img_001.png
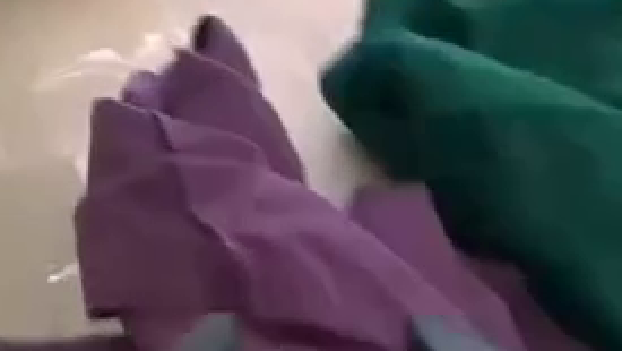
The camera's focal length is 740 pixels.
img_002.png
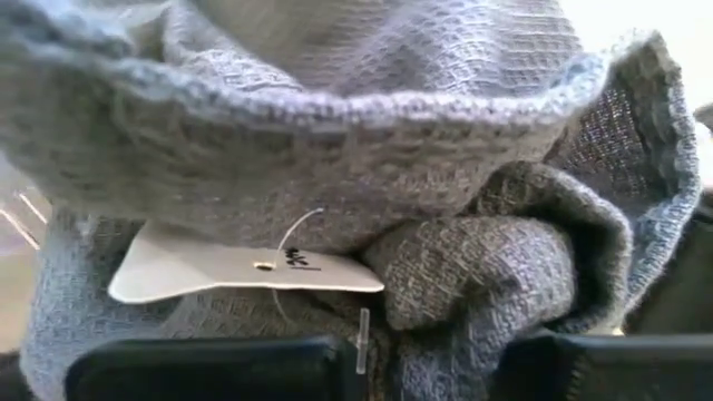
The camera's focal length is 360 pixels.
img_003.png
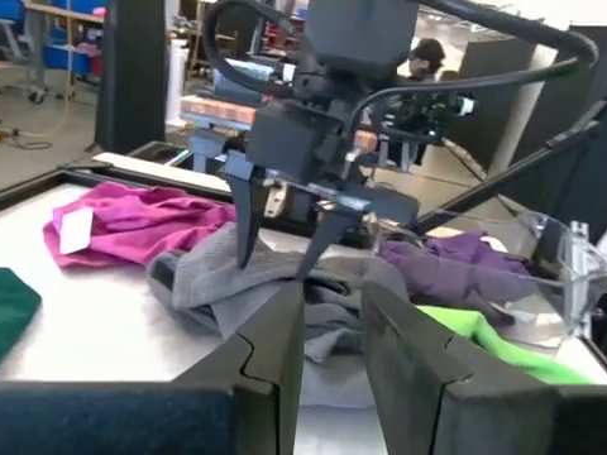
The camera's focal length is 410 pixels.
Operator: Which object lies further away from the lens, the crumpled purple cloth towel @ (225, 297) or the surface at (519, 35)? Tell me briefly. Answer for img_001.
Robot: It's the surface at (519, 35).
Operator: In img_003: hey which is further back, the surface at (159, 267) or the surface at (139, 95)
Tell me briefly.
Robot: the surface at (139, 95)
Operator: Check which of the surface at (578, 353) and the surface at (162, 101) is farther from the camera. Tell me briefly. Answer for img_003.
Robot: Farther: the surface at (162, 101)
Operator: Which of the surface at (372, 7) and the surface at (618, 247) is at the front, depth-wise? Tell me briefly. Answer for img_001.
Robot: The surface at (618, 247).
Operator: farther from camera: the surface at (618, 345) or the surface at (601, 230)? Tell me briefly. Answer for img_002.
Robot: The more distant is the surface at (601, 230).
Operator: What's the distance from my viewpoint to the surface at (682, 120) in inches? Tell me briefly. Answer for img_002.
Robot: The camera is 3.0 in from the surface at (682, 120).
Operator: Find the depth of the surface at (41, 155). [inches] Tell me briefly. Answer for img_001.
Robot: It's roughly 11.9 in from the lens.
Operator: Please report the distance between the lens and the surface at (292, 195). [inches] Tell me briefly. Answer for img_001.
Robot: Its depth is about 7.6 in.
